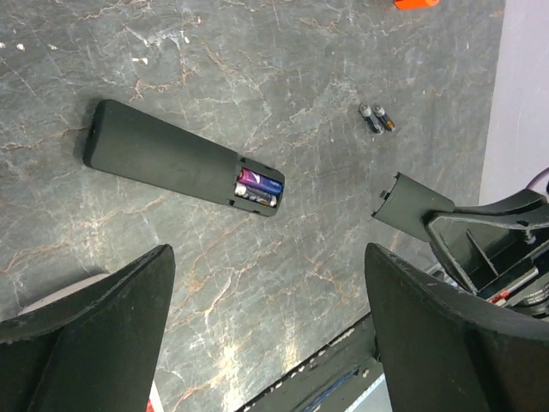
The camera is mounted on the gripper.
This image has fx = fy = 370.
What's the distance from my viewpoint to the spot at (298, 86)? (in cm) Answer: 30.3
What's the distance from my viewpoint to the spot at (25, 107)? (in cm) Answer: 17.5
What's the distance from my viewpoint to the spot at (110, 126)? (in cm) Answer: 19.1
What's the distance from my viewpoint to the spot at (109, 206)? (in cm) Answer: 21.3
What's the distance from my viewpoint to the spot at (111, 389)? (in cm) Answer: 9.0
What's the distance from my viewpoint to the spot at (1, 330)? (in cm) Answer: 7.1
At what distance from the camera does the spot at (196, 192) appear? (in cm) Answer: 23.9
